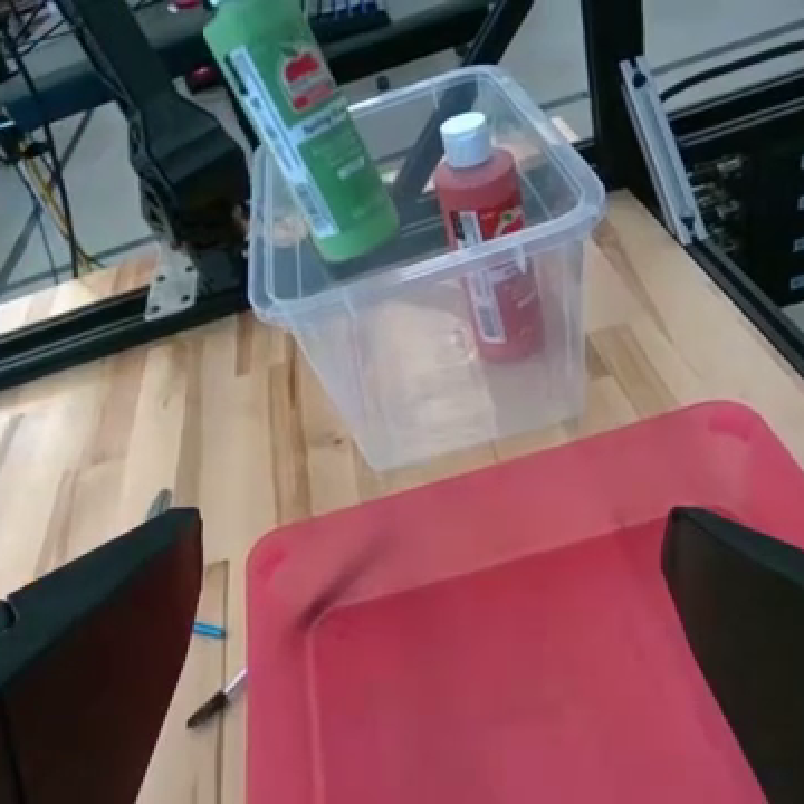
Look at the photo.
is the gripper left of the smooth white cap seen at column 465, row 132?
yes
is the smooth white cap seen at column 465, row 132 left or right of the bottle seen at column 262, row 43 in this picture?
right
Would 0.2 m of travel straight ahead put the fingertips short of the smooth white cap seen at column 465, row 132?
yes
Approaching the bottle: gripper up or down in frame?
up
